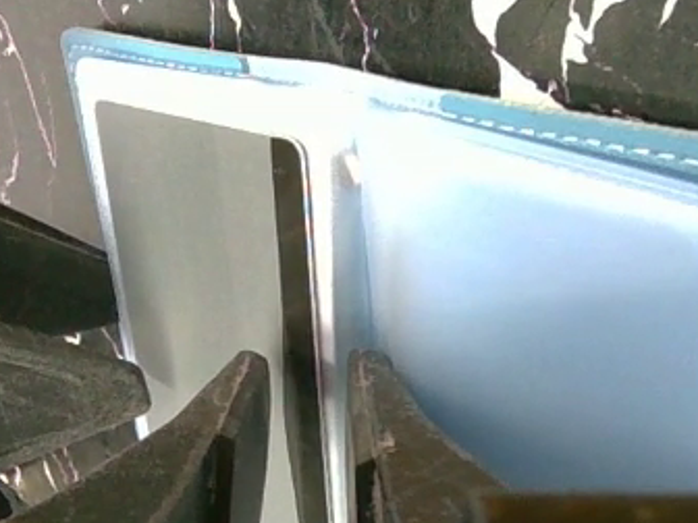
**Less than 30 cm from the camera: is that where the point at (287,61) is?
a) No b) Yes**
b

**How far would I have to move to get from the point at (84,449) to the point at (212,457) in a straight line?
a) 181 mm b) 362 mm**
a

